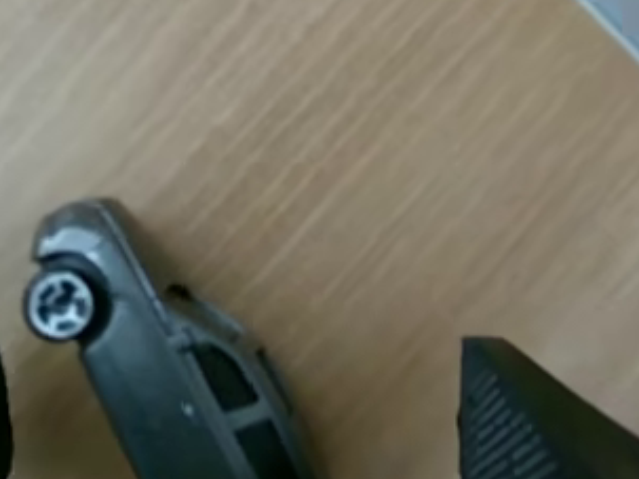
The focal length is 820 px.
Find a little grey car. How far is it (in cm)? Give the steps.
Position in the image: (184, 444)
Edges: (125, 454), (279, 380)
Size in the image = √((279 - 125)² + (454 - 380)²) = 171 px
Actual size ≈ 2.3 cm
Distance from the camera = focal length · actual size / size in the image = 820 · 2.3 / 171 = 11.0 cm
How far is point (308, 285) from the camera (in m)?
0.129
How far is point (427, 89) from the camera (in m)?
0.134
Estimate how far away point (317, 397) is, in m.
0.127
